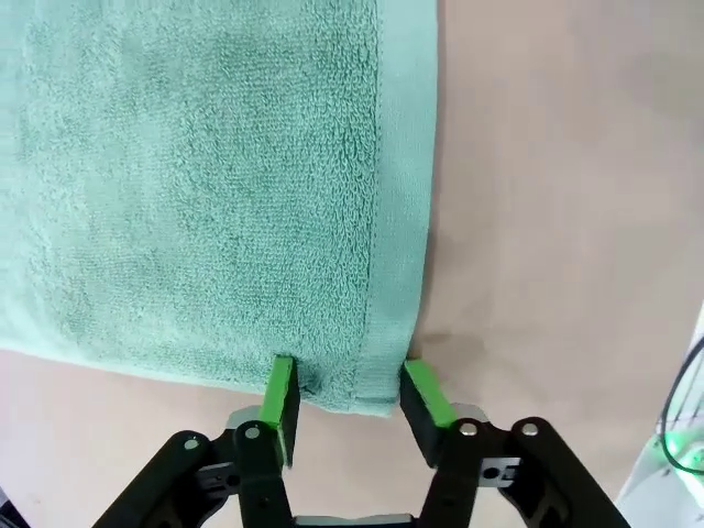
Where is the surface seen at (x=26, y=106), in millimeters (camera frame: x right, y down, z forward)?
(-152, -78, 131)

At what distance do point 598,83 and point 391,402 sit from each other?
0.469 feet

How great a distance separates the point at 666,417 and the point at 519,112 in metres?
0.378

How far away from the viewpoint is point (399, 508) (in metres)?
0.183

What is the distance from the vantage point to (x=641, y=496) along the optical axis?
1.007 ft

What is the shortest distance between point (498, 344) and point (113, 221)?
0.162m

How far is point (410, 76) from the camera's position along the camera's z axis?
11.4 cm

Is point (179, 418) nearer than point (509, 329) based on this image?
No

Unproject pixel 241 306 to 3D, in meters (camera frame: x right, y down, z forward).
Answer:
(-0.041, 0.013, 0.149)

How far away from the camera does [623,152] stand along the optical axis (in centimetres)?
11.2

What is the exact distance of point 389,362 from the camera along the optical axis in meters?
0.150

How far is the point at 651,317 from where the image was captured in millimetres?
130

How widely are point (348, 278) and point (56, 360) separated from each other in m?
0.179

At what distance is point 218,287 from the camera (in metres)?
0.148

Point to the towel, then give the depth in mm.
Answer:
(199,187), 136 mm

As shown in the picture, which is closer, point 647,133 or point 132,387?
point 647,133

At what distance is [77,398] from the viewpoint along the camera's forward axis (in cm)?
19.0
